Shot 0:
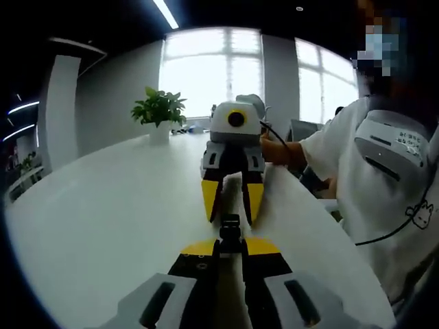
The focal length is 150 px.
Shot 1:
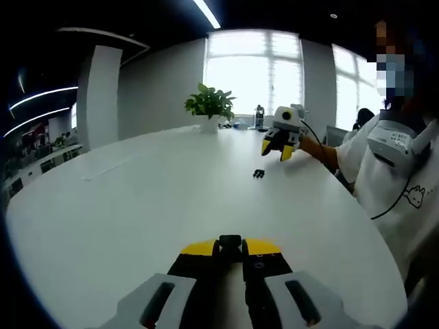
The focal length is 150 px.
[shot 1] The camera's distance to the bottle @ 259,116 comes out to 1.28 m.
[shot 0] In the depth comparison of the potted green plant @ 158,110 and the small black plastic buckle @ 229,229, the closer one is the small black plastic buckle.
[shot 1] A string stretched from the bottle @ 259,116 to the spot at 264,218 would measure 1.29 m.
